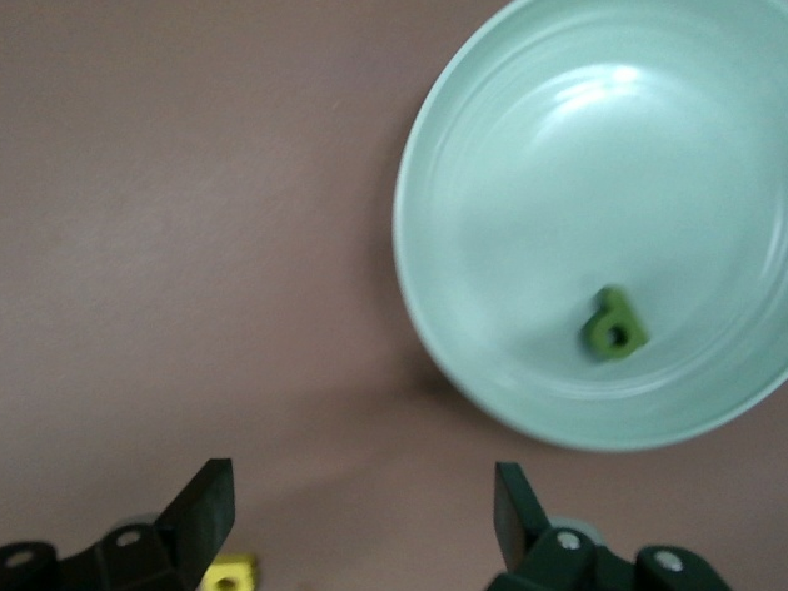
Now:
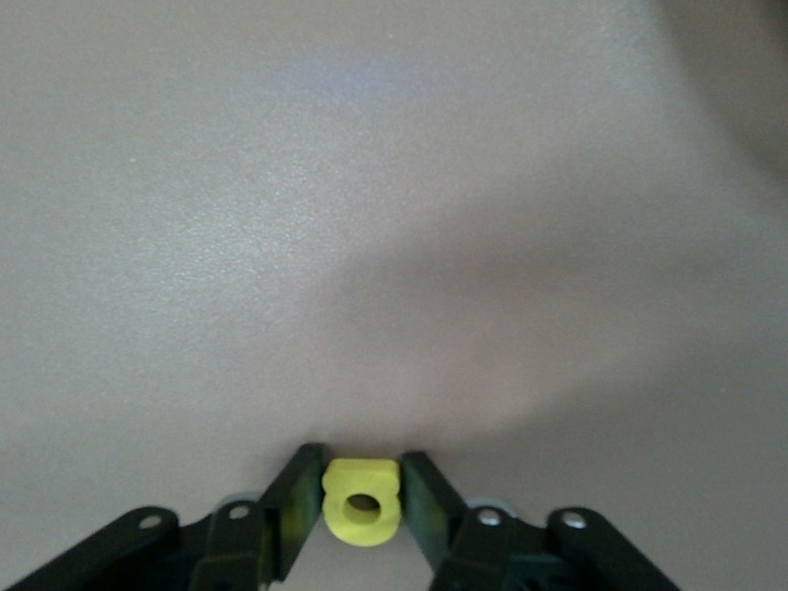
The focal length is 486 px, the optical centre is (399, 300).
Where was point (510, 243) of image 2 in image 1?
[300, 433]
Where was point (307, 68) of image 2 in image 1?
[175, 328]
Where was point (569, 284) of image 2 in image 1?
[334, 457]
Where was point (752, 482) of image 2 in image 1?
[439, 563]
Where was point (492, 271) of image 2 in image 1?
[289, 448]
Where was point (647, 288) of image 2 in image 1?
[378, 460]
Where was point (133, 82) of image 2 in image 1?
[61, 327]
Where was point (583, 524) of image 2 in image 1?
on the gripper
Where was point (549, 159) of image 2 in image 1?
[321, 388]
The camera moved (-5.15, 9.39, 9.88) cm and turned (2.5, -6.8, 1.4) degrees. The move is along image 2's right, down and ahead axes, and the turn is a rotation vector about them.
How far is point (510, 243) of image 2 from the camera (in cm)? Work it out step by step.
Match in image 1: (300, 433)
Lens distortion: small
Corrected for the turn = (300, 433) rotated by (-2.5, 6.8, -1.4) degrees = (362, 455)
Shift in y = 455 − 243 = 212 px
Pixels from centre = 455 − 300 = 155 px
Depth = (focal length × move down − pixels from centre × move ahead) / shift = (486 × 9.39 − 155 × 9.88) / 212 = (4563.54 − 1531.4) / 212 = 3032.14 / 212 = 14.3 cm
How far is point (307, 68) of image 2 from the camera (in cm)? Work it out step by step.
Match in image 1: (175, 328)
Lens distortion: small
Corrected for the turn = (175, 328) rotated by (-2.5, 6.8, -1.4) degrees = (242, 352)
Shift in y = 352 − 68 = 284 px
Pixels from centre = 352 − 300 = 52 px
Depth = (focal length × move down − pixels from centre × move ahead) / shift = (486 × 9.39 − 52 × 9.88) / 284 = (4563.54 − 513.76) / 284 = 4049.78 / 284 = 14.3 cm
